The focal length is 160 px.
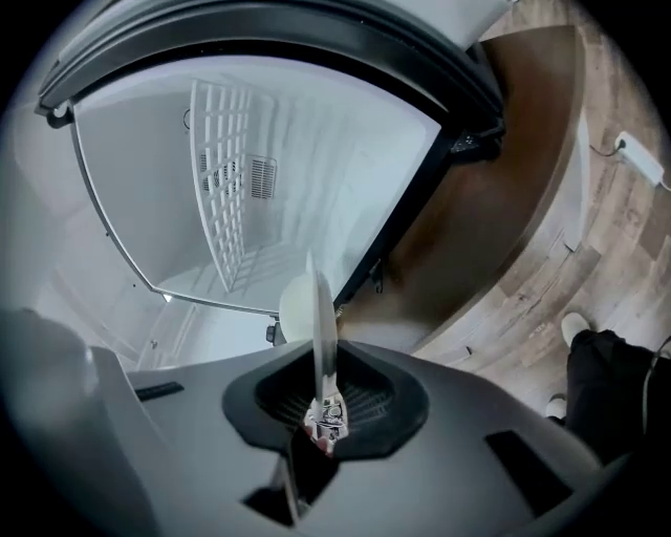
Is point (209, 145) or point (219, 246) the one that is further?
point (219, 246)

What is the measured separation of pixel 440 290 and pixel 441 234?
57 mm

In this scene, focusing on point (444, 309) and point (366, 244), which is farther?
point (366, 244)

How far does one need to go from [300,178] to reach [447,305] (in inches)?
13.61

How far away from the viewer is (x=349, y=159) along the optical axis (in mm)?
286

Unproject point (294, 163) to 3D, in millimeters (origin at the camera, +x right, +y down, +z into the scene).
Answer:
(-84, -211, 290)

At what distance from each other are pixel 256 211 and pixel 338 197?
210 millimetres

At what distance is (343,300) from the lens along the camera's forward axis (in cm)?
30.3

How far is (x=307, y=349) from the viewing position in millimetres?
92

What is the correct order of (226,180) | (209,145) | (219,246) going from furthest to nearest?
(219,246) → (226,180) → (209,145)

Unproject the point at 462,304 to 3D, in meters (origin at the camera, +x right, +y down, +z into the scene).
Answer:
(0.114, 0.035, 0.117)

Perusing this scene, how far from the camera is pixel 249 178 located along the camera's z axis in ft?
0.996

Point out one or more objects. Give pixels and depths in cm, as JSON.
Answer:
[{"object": "plate", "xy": [318, 315], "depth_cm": 9.8}]

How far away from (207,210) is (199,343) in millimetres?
4246

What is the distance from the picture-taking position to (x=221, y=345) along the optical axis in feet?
9.438

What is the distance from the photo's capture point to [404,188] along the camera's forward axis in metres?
0.142

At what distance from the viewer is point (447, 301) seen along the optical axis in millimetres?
132

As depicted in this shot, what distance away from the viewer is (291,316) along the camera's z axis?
12.6 centimetres
